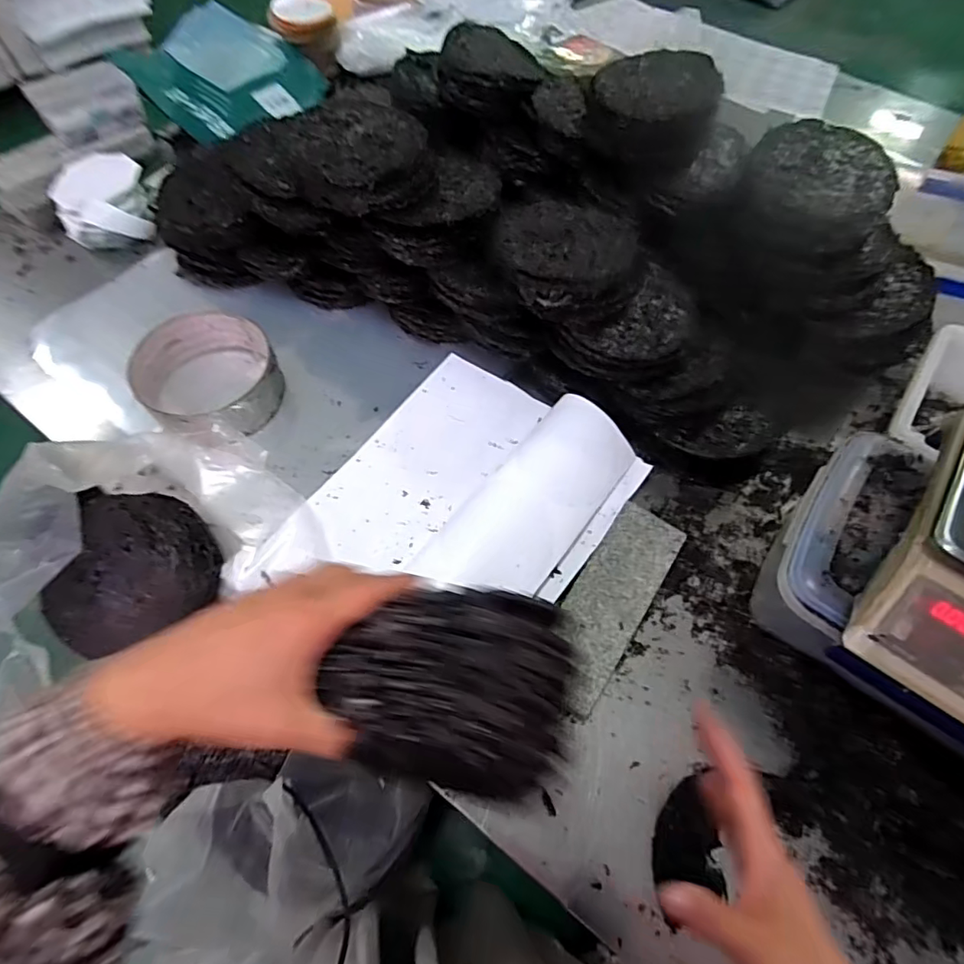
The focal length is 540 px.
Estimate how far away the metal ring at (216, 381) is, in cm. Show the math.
Edge pixels: (126, 375), (283, 376)
Real size ≈ 25.0 cm
Size in the image = √((283 - 126)² + (376 - 375)²) = 157 px
Depth = focal length × real size / size in the image = 540 × 25.0 / 157 = 86.0 cm
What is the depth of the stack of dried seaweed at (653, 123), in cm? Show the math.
Edge pixels: (585, 97), (722, 97)
Real size ≈ 23.4 cm
Size in the image = 722 - 585 = 137 px
Depth = focal length × real size / size in the image = 540 × 23.4 / 137 = 92.2 cm
